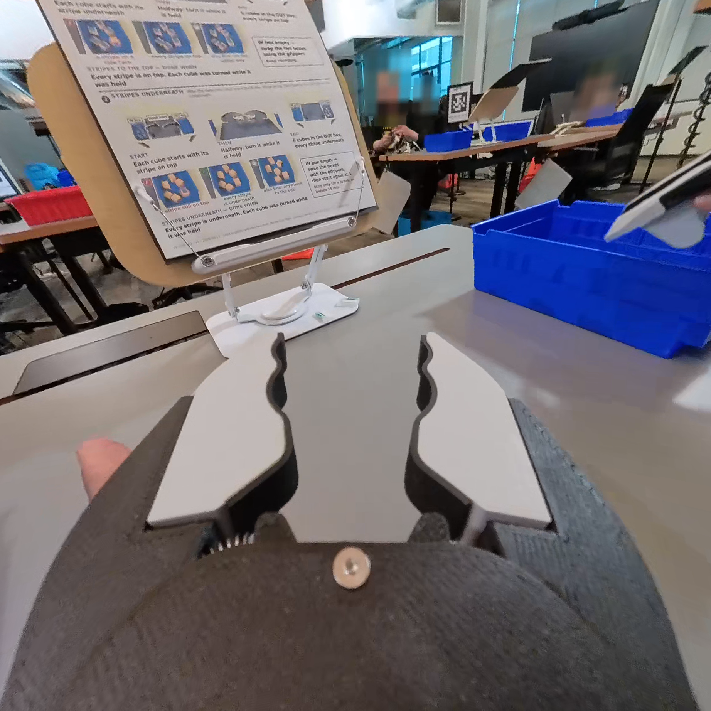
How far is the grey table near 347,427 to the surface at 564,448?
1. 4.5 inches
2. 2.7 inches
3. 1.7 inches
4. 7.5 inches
4
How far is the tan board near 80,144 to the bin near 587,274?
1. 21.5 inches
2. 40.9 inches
1
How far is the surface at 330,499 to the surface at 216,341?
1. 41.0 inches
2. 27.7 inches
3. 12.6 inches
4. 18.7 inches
3
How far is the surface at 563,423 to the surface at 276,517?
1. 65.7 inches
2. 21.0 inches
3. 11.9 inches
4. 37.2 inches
3
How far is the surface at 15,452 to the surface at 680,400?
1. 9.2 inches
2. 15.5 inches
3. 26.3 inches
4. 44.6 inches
3
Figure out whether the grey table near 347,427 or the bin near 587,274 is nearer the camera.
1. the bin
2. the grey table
2
